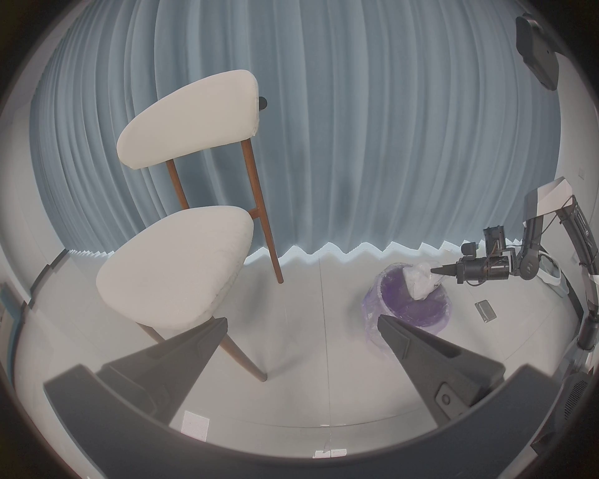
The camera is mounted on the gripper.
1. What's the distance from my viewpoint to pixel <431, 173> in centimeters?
59.6cm.
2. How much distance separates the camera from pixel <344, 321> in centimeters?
58.6cm.
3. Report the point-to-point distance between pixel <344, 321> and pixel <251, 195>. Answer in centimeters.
69.1cm.
